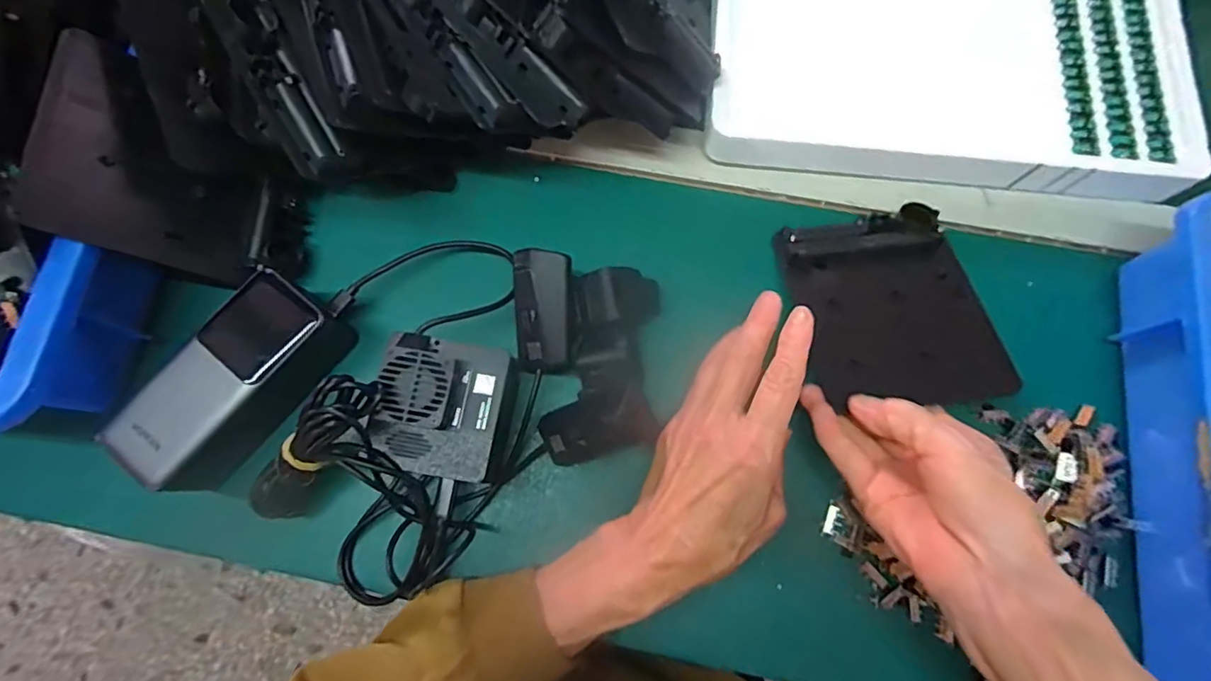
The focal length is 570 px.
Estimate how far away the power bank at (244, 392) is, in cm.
33.3
